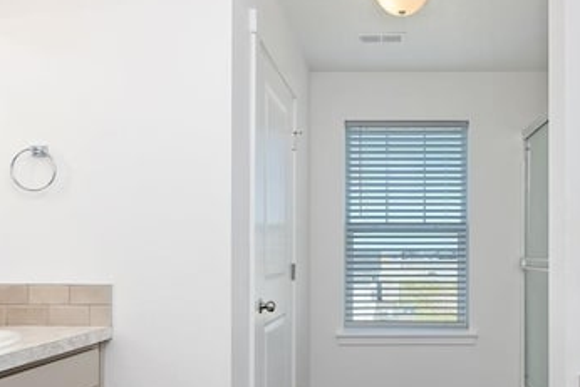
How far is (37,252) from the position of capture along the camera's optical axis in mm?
2168

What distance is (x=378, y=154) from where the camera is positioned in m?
4.02

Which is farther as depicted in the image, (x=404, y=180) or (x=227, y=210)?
(x=404, y=180)

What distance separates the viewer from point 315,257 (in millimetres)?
3967

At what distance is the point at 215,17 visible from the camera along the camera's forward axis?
85.0 inches

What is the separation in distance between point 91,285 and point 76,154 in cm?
47

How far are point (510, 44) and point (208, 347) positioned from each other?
256 centimetres

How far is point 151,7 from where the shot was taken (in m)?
2.21

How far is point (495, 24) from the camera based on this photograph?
310cm

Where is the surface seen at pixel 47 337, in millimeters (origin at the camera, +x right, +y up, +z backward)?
(-738, -455, -1855)

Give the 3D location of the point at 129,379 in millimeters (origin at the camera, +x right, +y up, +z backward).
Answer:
(-561, -668, -2064)

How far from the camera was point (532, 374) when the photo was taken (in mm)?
3332

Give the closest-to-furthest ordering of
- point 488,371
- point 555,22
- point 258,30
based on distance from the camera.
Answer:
point 555,22
point 258,30
point 488,371

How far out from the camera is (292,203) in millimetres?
3359

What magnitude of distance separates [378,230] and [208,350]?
2.17 meters

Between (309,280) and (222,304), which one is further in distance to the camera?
(309,280)

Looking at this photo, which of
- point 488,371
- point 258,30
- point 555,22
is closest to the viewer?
point 555,22

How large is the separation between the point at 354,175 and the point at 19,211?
2322 mm

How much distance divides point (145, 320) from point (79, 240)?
14.5 inches

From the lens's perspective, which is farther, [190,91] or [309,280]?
[309,280]

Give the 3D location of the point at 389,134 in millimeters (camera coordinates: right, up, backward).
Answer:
(720, 415, -4018)

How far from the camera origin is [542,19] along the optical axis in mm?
2992

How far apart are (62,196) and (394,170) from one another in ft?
7.86
